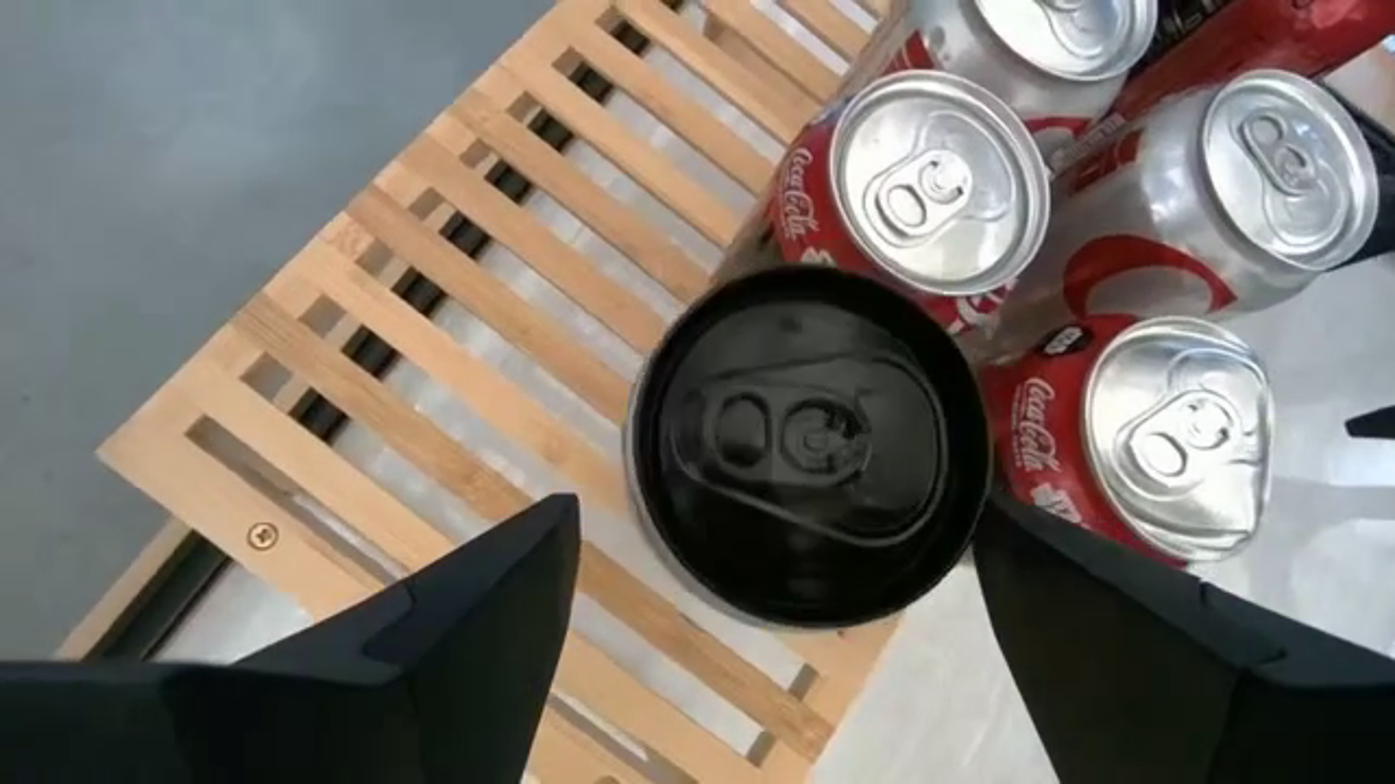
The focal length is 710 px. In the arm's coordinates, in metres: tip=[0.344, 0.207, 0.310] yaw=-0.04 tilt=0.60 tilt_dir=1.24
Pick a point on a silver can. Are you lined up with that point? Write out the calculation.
Silver can: pixel (1049, 51)
Spot straight below the gripper: (769, 521)
Error right in the picture: about 0.079 m
Error up in the picture: about 0.113 m
Picture right, in the arm's axes = (cos(yaw), sin(yaw)) = (cos(-0.04), sin(-0.04)) = (0.999, -0.040)
Picture up, in the arm's axes = (-sin(yaw), cos(yaw)) = (0.040, 0.999)
Move = error right * picture right + error up * picture up = 0.079 * (0.999, -0.040) + 0.113 * (0.040, 0.999) = (0.083, 0.110) m
New position = tip + move = (0.344, 0.207) + (0.083, 0.110) = (0.427, 0.317) m
Distance to move = sqrt(0.083^2 + 0.110^2) = 0.138 m
Lined up (within 0.02 m)? 0.138 >= 0.02, so no
